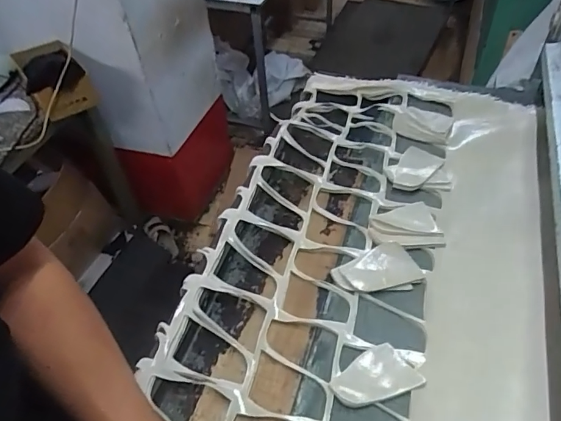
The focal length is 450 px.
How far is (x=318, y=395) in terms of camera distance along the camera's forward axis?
0.502 metres

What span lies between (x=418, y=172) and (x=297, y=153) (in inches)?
8.14

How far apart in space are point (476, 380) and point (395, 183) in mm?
322

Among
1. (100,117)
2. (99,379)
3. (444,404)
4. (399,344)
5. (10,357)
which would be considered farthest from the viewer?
(100,117)

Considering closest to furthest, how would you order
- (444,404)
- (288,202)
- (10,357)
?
(10,357), (444,404), (288,202)

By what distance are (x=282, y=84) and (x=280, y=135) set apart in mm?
1944

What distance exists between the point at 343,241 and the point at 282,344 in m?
0.193

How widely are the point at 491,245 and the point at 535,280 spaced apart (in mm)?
75

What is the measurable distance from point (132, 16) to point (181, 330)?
47.22 inches

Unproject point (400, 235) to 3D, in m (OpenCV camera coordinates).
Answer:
(0.173, 0.036, 0.631)

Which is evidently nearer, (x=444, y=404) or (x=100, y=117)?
(x=444, y=404)

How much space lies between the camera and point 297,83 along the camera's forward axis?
2.582 meters

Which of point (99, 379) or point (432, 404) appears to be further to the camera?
point (432, 404)

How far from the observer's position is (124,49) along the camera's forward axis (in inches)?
60.31

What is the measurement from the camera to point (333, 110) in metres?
0.919

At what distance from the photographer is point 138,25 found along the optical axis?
1440 millimetres

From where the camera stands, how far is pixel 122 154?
6.481 ft

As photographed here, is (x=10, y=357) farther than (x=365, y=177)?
No

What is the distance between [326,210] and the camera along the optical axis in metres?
0.698

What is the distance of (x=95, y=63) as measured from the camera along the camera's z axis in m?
1.636

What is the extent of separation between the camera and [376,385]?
483mm

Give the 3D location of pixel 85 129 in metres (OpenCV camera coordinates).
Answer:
(-0.743, -0.310, 1.770)

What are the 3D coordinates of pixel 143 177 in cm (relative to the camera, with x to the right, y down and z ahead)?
(-60.9, -14.6, 204.7)
